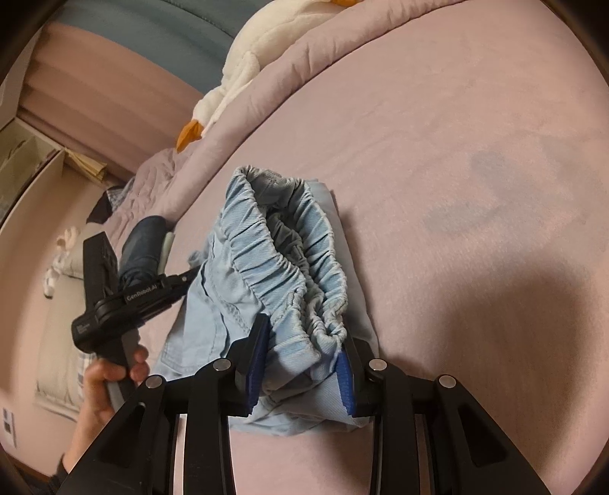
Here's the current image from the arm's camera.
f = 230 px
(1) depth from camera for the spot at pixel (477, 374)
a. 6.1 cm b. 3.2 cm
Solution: a
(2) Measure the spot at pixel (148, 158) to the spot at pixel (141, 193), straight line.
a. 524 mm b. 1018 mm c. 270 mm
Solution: a
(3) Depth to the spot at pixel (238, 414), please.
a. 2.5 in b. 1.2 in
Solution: a
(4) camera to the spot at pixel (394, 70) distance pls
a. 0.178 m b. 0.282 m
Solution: a
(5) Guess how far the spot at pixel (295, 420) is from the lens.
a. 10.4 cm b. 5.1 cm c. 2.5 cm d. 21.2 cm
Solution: a
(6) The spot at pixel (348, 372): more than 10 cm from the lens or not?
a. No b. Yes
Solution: a
